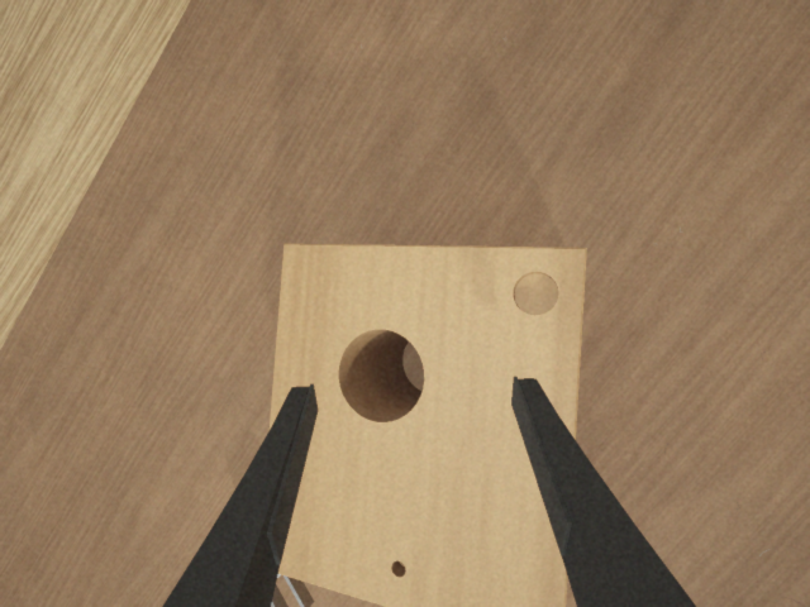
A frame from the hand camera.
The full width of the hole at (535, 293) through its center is 11 mm.
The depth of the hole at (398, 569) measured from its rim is 6 mm.
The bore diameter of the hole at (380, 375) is 27 mm.
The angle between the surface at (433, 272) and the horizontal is 0 degrees.
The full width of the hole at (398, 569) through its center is 4 mm.
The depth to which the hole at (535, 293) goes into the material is 5 mm.
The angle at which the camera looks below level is 71 degrees.
